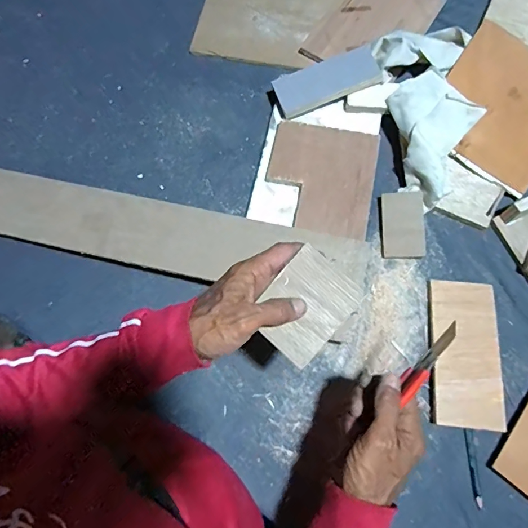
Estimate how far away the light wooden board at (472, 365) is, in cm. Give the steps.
Edge pixels: (464, 282), (469, 429)
Real size ≈ 18.0 cm
Size in the image = √((469 - 464)² + (429 - 282)²) = 147 px
Focal length ≈ 420 px
Depth = focal length · real size / size in the image = 420 · 18.0 / 147 = 51.4 cm
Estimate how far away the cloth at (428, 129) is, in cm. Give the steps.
Edge pixels: (388, 34), (433, 208)
Real size ≈ 25.0 cm
Size in the image = √((433 - 388)² + (208 - 34)²) = 180 px
Depth = focal length · real size / size in the image = 420 · 25.0 / 180 = 58.3 cm
